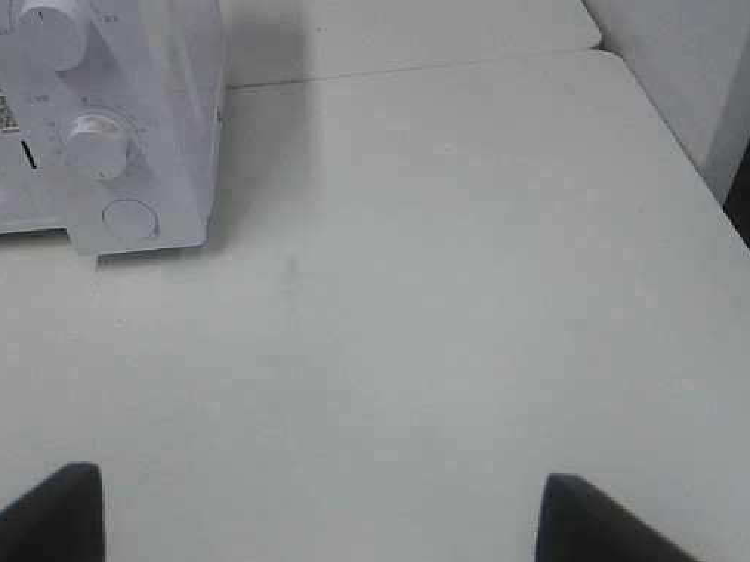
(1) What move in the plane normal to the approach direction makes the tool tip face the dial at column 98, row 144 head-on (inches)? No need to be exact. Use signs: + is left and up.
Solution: +5, +1
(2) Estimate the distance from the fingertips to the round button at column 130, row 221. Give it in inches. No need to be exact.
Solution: 16
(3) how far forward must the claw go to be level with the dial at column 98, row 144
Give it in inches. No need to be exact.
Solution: 14
